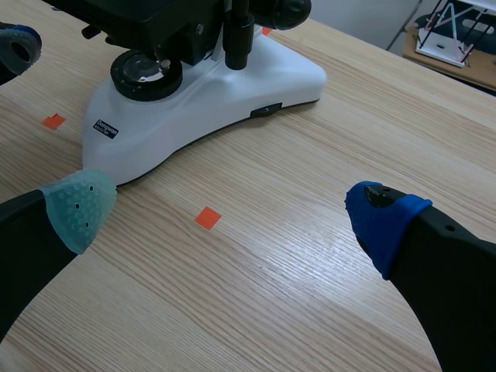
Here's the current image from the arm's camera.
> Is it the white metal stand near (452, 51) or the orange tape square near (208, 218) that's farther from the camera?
the white metal stand
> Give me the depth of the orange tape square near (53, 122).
340 mm
